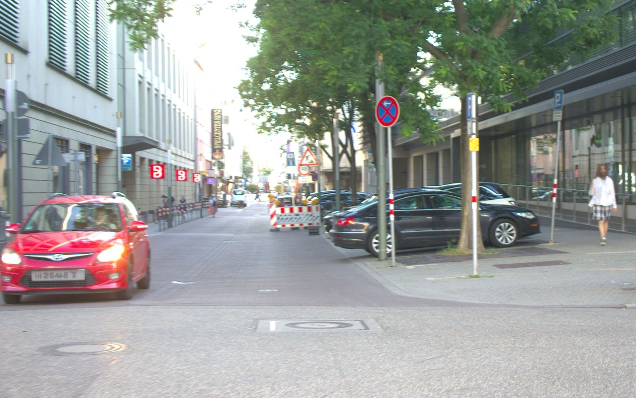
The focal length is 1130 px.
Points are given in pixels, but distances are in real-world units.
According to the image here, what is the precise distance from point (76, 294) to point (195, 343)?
493cm

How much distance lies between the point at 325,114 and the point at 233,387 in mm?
31381

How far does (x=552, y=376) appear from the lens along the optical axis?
8.61 metres

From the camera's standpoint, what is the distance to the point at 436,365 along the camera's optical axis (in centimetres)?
913

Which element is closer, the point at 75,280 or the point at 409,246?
the point at 75,280

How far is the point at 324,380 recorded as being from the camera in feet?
27.8

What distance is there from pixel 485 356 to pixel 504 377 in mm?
988

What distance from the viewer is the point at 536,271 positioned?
60.8 ft

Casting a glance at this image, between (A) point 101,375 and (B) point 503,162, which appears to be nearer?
(A) point 101,375

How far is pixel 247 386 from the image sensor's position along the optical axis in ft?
27.0

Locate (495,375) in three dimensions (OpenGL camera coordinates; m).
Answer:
(1.37, -1.36, -8.66)

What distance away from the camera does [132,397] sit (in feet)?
26.1

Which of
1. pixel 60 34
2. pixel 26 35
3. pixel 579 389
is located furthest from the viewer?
pixel 60 34

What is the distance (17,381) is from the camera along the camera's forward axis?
8.60 meters

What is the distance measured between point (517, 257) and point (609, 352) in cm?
1180

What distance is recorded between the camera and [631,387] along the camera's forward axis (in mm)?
8105

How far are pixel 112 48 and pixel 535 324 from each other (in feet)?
127

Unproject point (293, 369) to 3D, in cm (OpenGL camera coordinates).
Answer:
(-17, -137, -894)

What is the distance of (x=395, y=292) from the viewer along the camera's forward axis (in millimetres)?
16913

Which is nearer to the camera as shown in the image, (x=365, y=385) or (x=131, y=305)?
(x=365, y=385)

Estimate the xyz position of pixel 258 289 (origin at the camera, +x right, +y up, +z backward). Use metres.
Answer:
(-0.90, -1.47, -17.79)

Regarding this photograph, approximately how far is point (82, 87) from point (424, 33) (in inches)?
831

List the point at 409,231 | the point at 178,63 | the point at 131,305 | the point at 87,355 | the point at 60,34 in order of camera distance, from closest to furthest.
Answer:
the point at 87,355 → the point at 131,305 → the point at 409,231 → the point at 60,34 → the point at 178,63
